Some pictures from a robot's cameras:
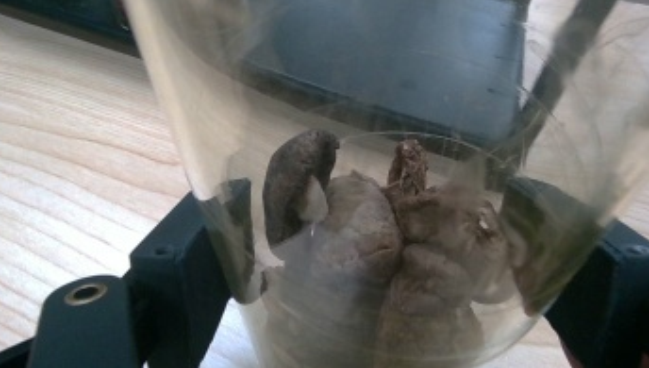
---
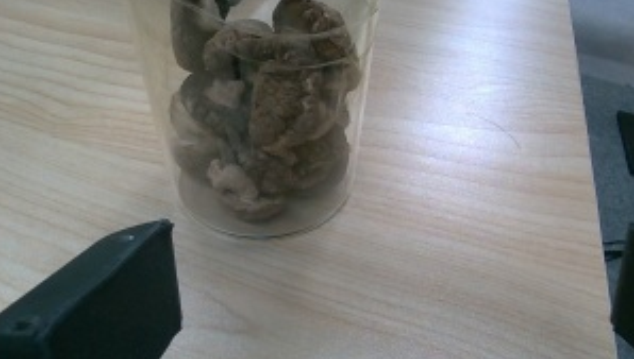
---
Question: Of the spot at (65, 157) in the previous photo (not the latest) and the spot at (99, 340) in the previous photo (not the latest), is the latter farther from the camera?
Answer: no

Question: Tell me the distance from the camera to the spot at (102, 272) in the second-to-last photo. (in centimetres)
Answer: 13.9 cm

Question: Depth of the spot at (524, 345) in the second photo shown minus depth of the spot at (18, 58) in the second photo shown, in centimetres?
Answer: -9.3 cm

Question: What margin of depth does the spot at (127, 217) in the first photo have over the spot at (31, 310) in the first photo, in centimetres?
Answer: 2.6 cm

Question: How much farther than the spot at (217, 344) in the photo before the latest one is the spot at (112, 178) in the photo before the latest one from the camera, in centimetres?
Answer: 4.1 cm

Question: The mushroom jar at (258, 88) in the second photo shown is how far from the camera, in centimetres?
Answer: 11.8 cm

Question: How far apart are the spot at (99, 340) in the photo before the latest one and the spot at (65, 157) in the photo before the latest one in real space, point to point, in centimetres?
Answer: 14.4 cm

